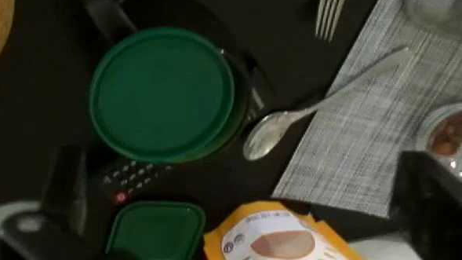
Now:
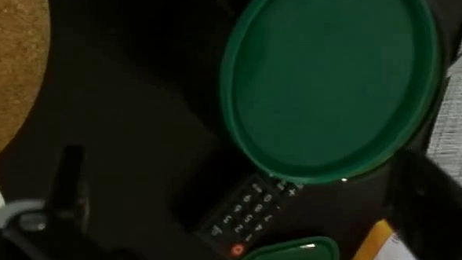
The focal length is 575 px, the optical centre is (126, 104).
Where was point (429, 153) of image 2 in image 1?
[290, 164]
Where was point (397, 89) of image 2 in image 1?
[207, 116]
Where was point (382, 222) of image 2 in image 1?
[252, 205]
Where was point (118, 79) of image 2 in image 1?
[57, 61]
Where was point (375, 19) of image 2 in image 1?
[195, 71]
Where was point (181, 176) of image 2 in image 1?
[92, 137]
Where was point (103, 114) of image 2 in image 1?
[42, 82]
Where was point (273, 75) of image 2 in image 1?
[123, 91]
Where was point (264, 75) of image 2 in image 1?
[118, 89]
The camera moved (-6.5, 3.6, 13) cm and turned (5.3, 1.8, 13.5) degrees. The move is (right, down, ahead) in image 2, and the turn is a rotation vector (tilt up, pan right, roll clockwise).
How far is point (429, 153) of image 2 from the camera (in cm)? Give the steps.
In image 1: (290, 164)
Lens distortion: small
With the camera's turn undone = (290, 164) rotated by (-5.3, -1.8, -13.5) degrees = (288, 179)
Shift in x = 288 − 429 = -141 px
Pixels from centre = 288 − 126 = 162 px
Depth = (focal length × move right − pixels from centre × move ahead) ÷ shift = (575 × (-6.5) − 162 × 13) ÷ (-141) = (-3737.5 − 2106) ÷ (-141) = -5843.5 ÷ (-141) = 41.4 cm
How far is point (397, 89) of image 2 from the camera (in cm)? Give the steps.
In image 1: (207, 116)
Lens distortion: small
With the camera's turn undone = (207, 116) rotated by (-5.3, -1.8, -13.5) degrees = (196, 152)
Shift in x = 196 − 397 = -201 px
Pixels from centre = 196 − 126 = 70 px
Depth = (focal length × move right − pixels from centre × move ahead) ÷ shift = (575 × (-6.5) − 70 × 13) ÷ (-201) = (-3737.5 − 910) ÷ (-201) = -4647.5 ÷ (-201) = 23.1 cm
